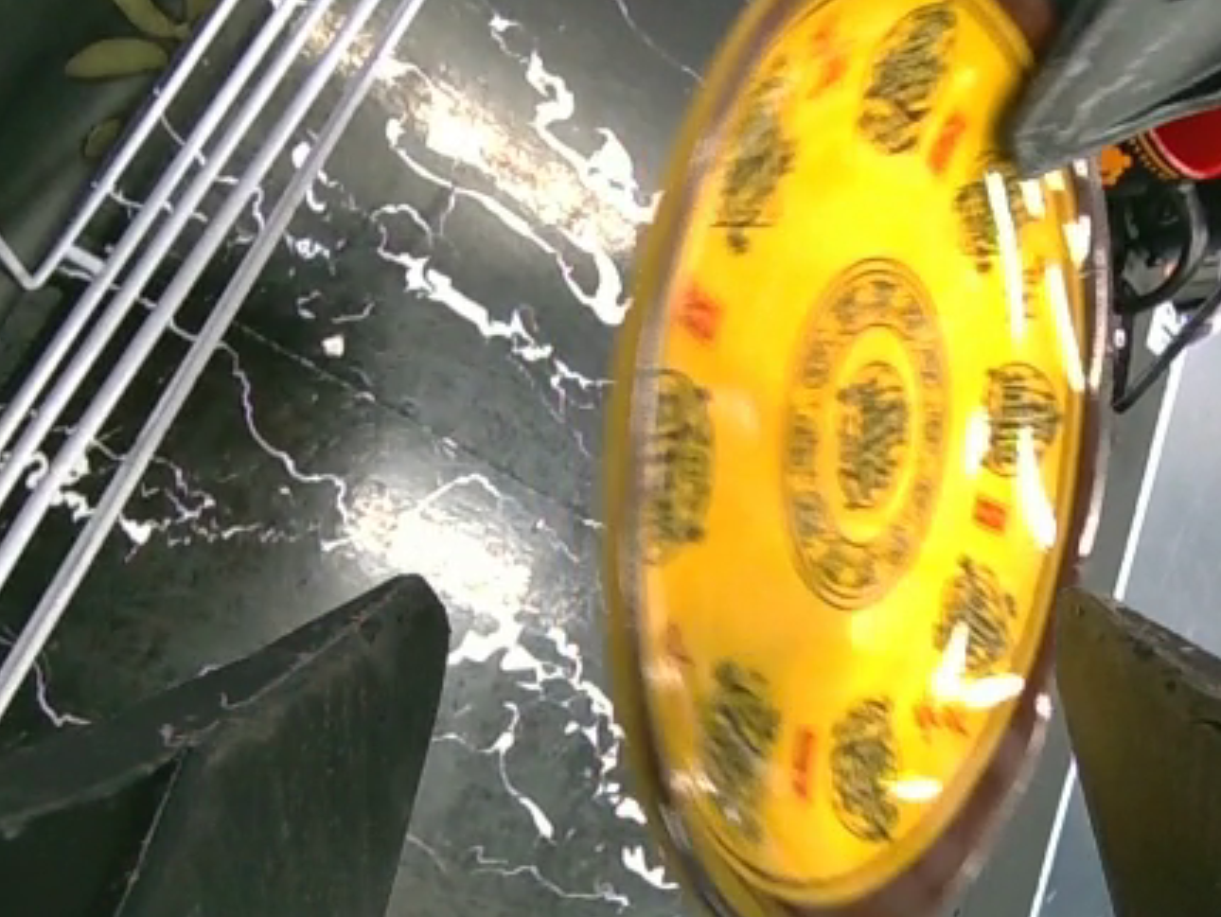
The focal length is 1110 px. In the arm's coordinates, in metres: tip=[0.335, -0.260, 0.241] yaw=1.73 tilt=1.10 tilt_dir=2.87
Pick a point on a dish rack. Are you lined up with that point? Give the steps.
Dish rack: at (342, 9)
Spot straight below the gripper: (750, 605)
Error right in the picture ≈ 0.013 m, ignoring height (the point only appears left of the landing spot because of the viewpoint)
Error up in the picture ≈ 0.172 m
Picture right, in the arm's axes = (cos(yaw), sin(yaw)) = (cos(1.73), sin(1.73)) = (-0.159, 0.987)
Picture up, in the arm's axes = (-sin(yaw), cos(yaw)) = (-0.987, -0.159)
Move = error right * picture right + error up * picture up = 0.013 * (-0.159, 0.987) + 0.172 * (-0.987, -0.159) = (-0.172, -0.015) m
New position = tip + move = (0.335, -0.260) + (-0.172, -0.015) = (0.163, -0.275) m
Distance to move = sqrt((-0.172)^2 + (-0.015)^2) = 0.173 m
Lined up (within 0.02 m)? 0.173 >= 0.02, so no
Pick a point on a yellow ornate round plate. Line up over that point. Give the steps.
Yellow ornate round plate: at (853, 458)
Spot straight below the gripper: (750, 605)
Error right in the picture ≈ 0.023 m
Error up in the picture ≈ 0.021 m
Picture right, in the arm's axes = (cos(yaw), sin(yaw)) = (cos(1.73), sin(1.73)) = (-0.159, 0.987)
Picture up, in the arm's axes = (-sin(yaw), cos(yaw)) = (-0.987, -0.159)
Move = error right * picture right + error up * picture up = 0.023 * (-0.159, 0.987) + 0.021 * (-0.987, -0.159) = (-0.024, 0.019) m
New position = tip + move = (0.335, -0.260) + (-0.024, 0.019) = (0.311, -0.241) m
Distance to move = sqrt((-0.024)^2 + 0.019^2) = 0.031 m
Lined up before the move (within 0.02 m)? 0.031 >= 0.02, so no
